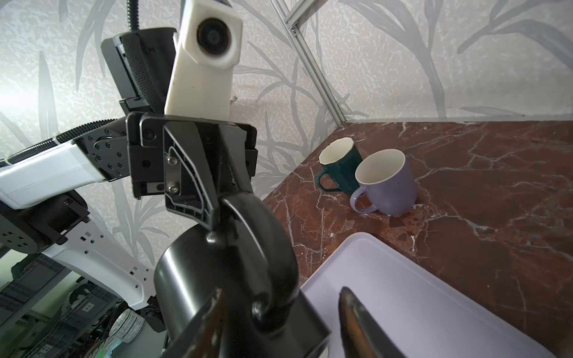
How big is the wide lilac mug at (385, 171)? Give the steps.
True span ≈ 11.4 cm
Opposite edges: (382, 212), (387, 149)
Apparent span = √((387 - 382)² + (212 - 149)²) = 63 px
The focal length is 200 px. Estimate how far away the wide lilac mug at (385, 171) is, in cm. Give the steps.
Depth = focal length · true span / apparent span = 200 · 11.4 / 63 = 36.2 cm
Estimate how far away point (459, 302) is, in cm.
24.0
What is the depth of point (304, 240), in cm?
48.3
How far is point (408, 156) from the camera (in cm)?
46.2
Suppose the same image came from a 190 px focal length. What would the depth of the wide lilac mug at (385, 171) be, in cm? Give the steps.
Depth = focal length · true span / apparent span = 190 · 11.4 / 63 = 34.4 cm
